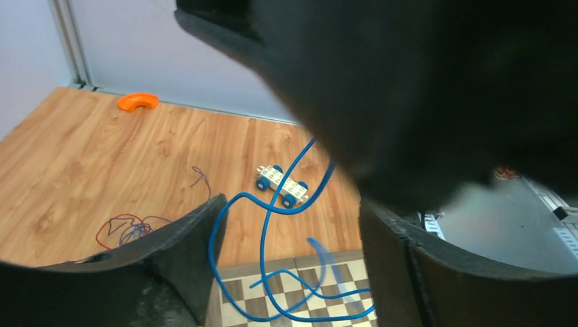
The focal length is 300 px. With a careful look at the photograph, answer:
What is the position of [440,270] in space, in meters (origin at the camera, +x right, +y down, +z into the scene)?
(0.033, 0.024, 0.066)

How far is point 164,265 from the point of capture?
0.075m

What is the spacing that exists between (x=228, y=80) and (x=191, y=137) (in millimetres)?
209

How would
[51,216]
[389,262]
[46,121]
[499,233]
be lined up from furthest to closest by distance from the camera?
1. [499,233]
2. [46,121]
3. [51,216]
4. [389,262]

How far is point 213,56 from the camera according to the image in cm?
73.3

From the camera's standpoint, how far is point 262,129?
74.2 centimetres

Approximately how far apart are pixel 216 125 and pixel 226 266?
1.189ft

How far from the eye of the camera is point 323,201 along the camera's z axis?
616 mm

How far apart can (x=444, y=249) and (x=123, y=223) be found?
1.692 ft

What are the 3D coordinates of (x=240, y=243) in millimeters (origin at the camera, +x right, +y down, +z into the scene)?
(-92, 132, 504)

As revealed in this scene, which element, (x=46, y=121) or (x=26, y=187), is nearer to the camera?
(x=26, y=187)

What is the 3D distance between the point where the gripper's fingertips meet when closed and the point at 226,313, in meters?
0.319

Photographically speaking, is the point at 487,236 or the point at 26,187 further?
the point at 487,236

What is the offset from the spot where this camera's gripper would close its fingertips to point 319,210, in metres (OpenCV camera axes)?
(0.052, 0.071, 0.447)

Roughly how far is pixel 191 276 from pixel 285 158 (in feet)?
1.945

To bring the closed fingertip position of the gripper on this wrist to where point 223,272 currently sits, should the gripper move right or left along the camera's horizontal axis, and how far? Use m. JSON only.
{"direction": "left", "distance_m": 0.104}

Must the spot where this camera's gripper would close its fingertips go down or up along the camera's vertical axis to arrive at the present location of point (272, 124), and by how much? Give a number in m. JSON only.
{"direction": "up", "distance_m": 0.126}

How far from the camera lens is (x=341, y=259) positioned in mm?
498

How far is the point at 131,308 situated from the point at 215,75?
777mm

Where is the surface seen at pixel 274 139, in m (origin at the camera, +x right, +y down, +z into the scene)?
(-0.049, -0.066, 0.726)

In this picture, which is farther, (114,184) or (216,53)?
(216,53)

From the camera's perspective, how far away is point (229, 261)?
1.557ft

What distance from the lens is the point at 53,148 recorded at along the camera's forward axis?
549mm

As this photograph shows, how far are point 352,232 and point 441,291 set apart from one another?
0.527m

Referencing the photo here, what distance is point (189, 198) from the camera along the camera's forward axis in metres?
0.544

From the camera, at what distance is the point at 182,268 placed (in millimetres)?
87

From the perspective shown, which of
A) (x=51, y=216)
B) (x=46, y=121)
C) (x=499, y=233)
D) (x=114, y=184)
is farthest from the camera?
(x=499, y=233)
